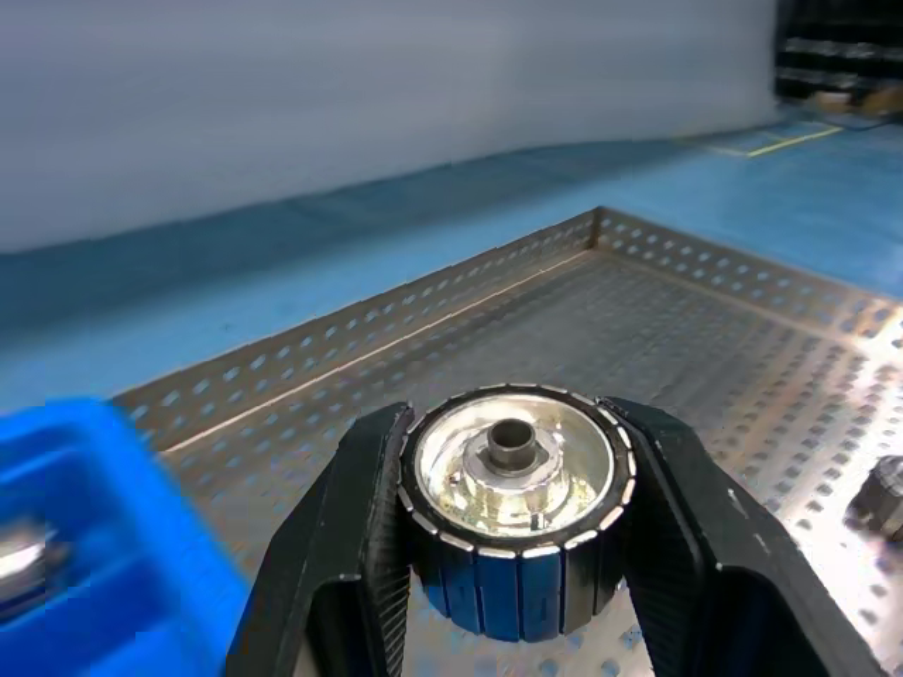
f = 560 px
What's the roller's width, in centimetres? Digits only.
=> 2.9
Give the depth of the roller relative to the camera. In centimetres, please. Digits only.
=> 7.8
